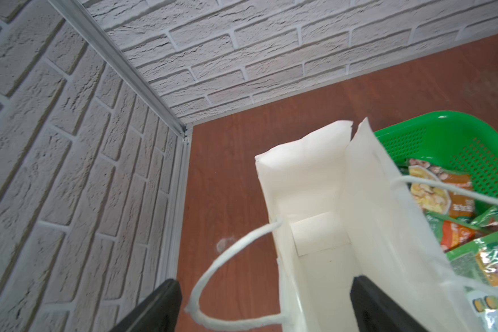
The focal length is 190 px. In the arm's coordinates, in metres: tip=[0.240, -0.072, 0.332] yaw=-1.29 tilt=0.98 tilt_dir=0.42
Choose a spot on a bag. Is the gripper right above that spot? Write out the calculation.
Bag: at (331, 236)
Going straight down, the gripper lands at: (302, 284)
Offset right in the picture ~ 0.066 m
Offset up in the picture ~ 0.077 m
Picture right, in the arm's axes = (cos(yaw), sin(yaw)) = (cos(-1.29), sin(-1.29)) = (0.277, -0.961)
Picture up, in the arm's axes = (-sin(yaw), cos(yaw)) = (0.961, 0.277)
Move = offset right * picture right + offset up * picture up = 0.066 * (0.277, -0.961) + 0.077 * (0.961, 0.277) = (0.092, -0.042) m
Target = tip + move = (0.240, -0.072) + (0.092, -0.042) = (0.332, -0.114) m
Distance to move = sqrt(0.092**2 + (-0.042)**2) = 0.101 m
Lined up (within 0.02 m)? 0.101 >= 0.02, so no
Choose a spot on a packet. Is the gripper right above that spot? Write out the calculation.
Packet: at (490, 253)
Going straight down, the gripper lands at: (302, 284)
Offset right in the picture ~ 0.287 m
Offset up in the picture ~ 0.036 m
Picture right, in the arm's axes = (cos(yaw), sin(yaw)) = (cos(-1.29), sin(-1.29)) = (0.277, -0.961)
Picture up, in the arm's axes = (-sin(yaw), cos(yaw)) = (0.961, 0.277)
Move = offset right * picture right + offset up * picture up = 0.287 * (0.277, -0.961) + 0.036 * (0.961, 0.277) = (0.114, -0.266) m
Target = tip + move = (0.240, -0.072) + (0.114, -0.266) = (0.354, -0.338) m
Distance to move = sqrt(0.114**2 + (-0.266)**2) = 0.289 m
Lined up (within 0.02 m)? 0.289 >= 0.02, so no
